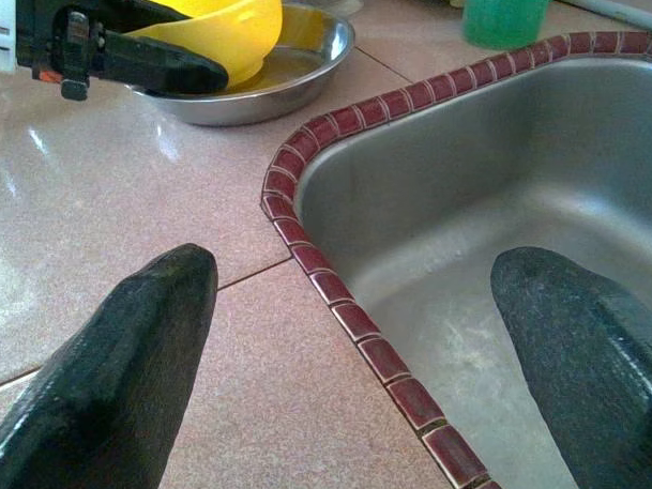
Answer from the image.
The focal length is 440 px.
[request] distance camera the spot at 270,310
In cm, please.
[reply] About 17.6 cm
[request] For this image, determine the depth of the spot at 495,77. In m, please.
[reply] About 0.317 m
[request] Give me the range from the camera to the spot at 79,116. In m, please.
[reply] About 0.303 m
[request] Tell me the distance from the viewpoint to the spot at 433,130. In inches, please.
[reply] About 12.3 in
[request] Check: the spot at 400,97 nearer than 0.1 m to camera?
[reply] No
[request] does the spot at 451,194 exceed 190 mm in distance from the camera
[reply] Yes
